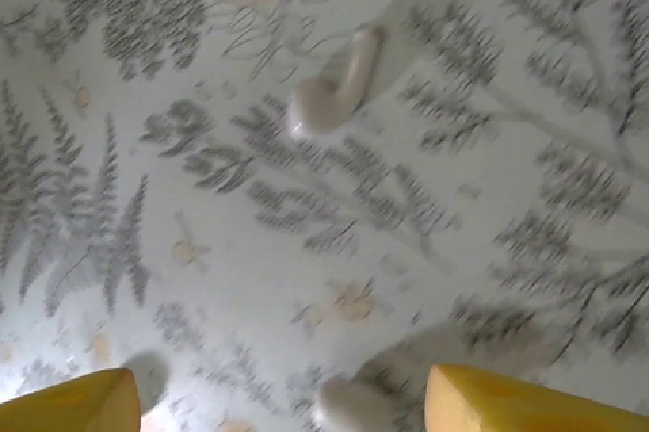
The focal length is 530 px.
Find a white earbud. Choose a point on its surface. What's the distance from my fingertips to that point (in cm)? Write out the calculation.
Where the fingertips would meet: pixel (283, 392), depth ≈ 9.3 cm
White earbud: pixel (321, 103), depth ≈ 13.2 cm
Ahead = object depth - fingertip depth = 13.2 - 9.3 = 3.9 cm
Right of the fingertips ≈ 1.0 cm
Down from the fingertips ≈ -5.7 cm
Distance = sqrt(ahead^2 + right^2 + down^2) = sqrt(3.9^2 + 1.0^2 + (-5.7)^2) = 7.0 cm
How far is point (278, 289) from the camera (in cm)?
15.8
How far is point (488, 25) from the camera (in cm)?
11.6
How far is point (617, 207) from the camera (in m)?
0.11
